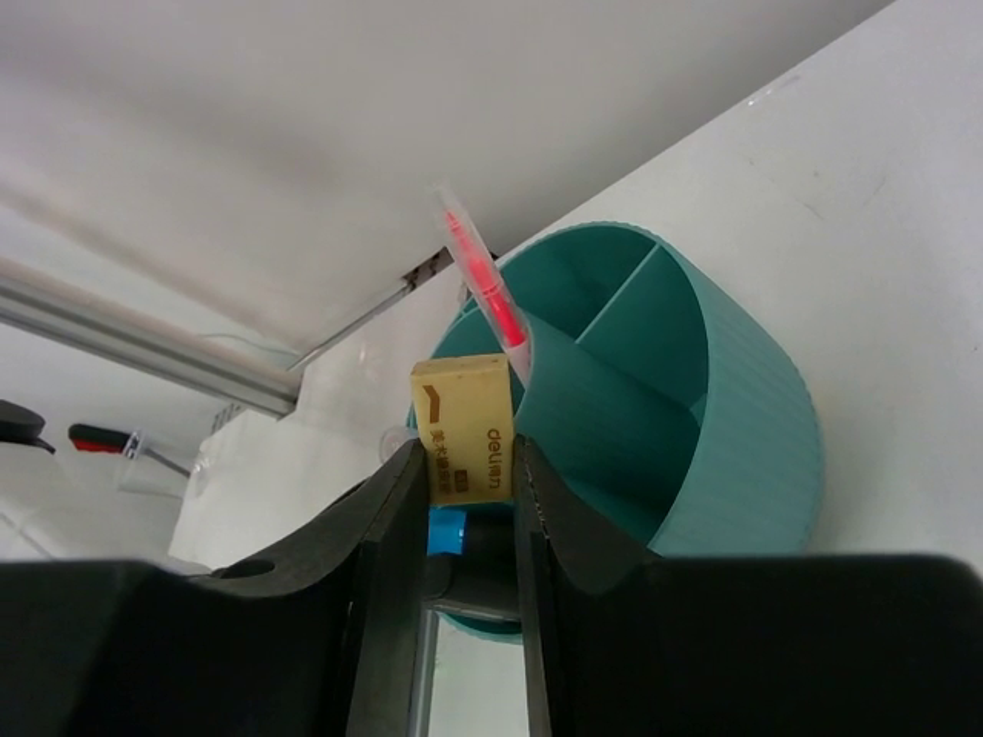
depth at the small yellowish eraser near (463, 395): 136 mm
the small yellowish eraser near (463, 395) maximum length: 34 mm
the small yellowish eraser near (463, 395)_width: 21 mm
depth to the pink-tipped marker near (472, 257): 170 mm
